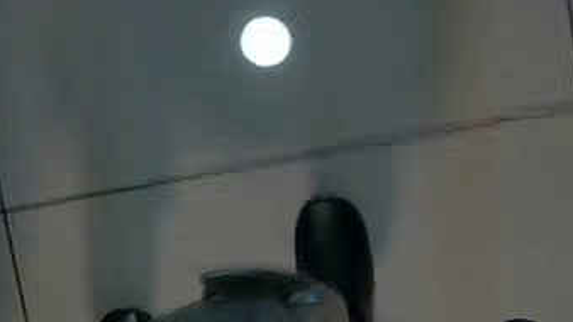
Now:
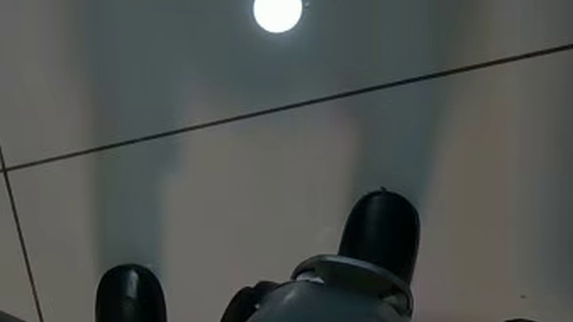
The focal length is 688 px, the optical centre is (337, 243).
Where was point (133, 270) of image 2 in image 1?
[132, 313]
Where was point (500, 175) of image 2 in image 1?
[494, 228]
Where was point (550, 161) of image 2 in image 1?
[542, 216]
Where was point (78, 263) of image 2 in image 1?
[74, 306]
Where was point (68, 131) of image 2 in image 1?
[68, 175]
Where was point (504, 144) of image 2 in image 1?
[498, 198]
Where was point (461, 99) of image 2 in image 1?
[457, 153]
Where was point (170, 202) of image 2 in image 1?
[168, 248]
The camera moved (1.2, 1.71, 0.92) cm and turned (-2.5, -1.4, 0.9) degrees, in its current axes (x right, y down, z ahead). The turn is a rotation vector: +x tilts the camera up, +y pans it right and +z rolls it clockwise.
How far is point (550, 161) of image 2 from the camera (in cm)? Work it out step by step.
Same point in image 1: (542, 216)
Lens distortion: small
Without the rotation = (542, 216) rotated by (2.5, 1.4, -0.9) degrees = (560, 182)
Parallax in y = 182 - 161 = 21 px
Pixels from centre = 182 - 243 = -61 px
Depth = (focal length × move down - pixels from centre × move ahead) / parallax = (688 × 1.71 - (-61) × 0.92) / 21 = (1176.48 - (-56.12)) / 21 = 1232.6 / 21 = 58.7 cm
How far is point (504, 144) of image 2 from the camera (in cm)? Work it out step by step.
Same point in image 1: (498, 198)
Lens distortion: small
Without the rotation = (498, 198) rotated by (2.5, 1.4, -0.9) degrees = (516, 165)
Parallax in y = 165 - 144 = 21 px
Pixels from centre = 165 - 243 = -78 px
Depth = (focal length × move down - pixels from centre × move ahead) / parallax = (688 × 1.71 - (-78) × 0.92) / 21 = (1176.48 - (-71.76)) / 21 = 1248.24 / 21 = 59.4 cm
